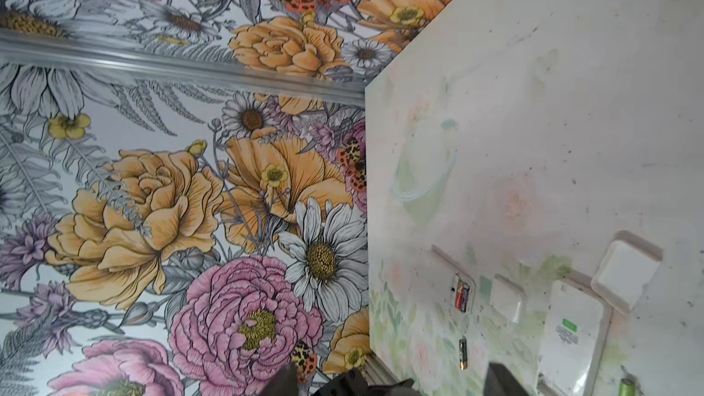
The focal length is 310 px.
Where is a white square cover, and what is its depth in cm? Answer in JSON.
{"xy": [626, 271], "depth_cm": 28.2}
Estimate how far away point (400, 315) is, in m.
0.705
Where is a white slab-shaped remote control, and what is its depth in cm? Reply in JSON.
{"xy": [571, 343], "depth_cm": 31.5}
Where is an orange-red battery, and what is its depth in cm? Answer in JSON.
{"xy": [462, 299], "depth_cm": 49.0}
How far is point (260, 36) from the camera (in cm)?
63.8
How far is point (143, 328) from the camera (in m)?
0.695
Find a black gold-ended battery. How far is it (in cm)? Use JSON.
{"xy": [462, 353], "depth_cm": 49.6}
